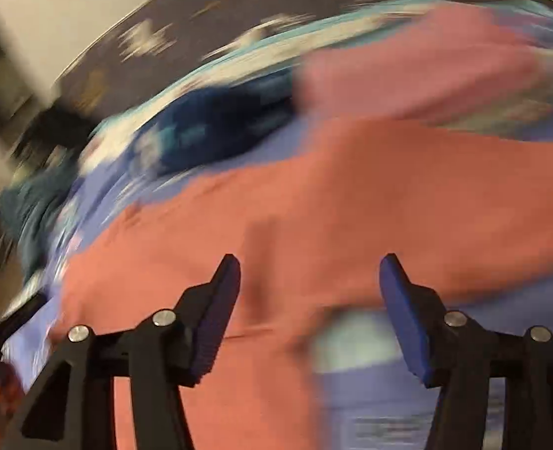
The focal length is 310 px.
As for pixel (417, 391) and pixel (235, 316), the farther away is pixel (235, 316).
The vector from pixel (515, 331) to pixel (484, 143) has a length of 12.9 cm.
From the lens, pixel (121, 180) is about 71.5 cm away.
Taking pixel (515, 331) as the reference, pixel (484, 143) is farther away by 5.7 cm.
